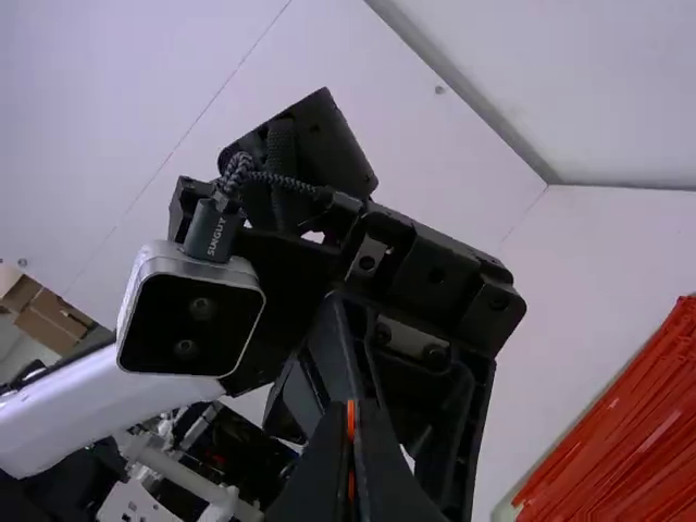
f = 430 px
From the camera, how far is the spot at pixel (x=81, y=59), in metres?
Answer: 0.702 metres
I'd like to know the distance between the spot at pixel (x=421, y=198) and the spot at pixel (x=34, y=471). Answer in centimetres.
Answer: 71.5 centimetres
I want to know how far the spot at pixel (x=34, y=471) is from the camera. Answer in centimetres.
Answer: 28.9 centimetres
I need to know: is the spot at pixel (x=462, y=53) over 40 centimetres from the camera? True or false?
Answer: true
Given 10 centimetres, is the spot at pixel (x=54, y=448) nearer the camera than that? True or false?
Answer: false
